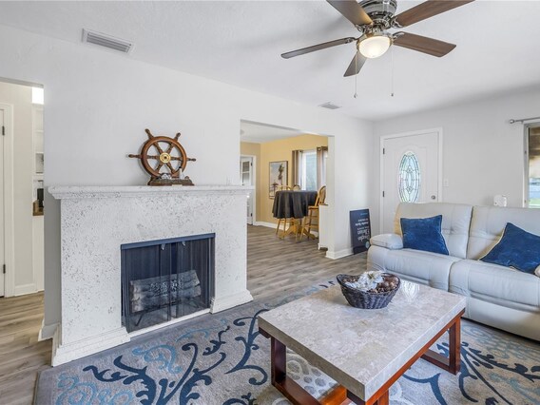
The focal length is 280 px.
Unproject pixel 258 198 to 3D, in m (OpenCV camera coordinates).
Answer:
(-0.33, -0.13, 8.17)

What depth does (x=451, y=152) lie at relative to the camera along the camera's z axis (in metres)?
4.09

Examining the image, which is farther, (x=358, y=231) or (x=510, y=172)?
(x=358, y=231)

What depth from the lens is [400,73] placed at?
2880mm

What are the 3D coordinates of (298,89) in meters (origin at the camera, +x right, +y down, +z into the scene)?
(0.34, -1.36, 3.37)

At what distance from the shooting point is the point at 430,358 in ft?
6.02

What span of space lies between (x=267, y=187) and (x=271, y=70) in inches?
204

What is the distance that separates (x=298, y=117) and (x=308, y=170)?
3188mm

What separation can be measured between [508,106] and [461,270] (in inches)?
102

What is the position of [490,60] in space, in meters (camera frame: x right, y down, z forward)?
(2.06, -1.33, 2.53)

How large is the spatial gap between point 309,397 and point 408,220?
7.70ft

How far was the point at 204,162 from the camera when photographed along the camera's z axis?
301 centimetres

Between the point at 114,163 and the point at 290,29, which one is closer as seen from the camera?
the point at 290,29

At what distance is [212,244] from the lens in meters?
2.80

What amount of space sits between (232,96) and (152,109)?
93 centimetres

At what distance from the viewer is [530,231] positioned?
248cm

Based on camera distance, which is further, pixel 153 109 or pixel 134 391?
pixel 153 109

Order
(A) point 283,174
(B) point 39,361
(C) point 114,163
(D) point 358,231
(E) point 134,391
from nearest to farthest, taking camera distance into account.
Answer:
(E) point 134,391
(B) point 39,361
(C) point 114,163
(D) point 358,231
(A) point 283,174

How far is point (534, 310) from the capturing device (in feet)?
6.60

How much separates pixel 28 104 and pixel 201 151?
1.97 m

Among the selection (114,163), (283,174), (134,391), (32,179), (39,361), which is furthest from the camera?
(283,174)

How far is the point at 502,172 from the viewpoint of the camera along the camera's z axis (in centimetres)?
361

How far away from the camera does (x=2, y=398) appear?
1.69 metres
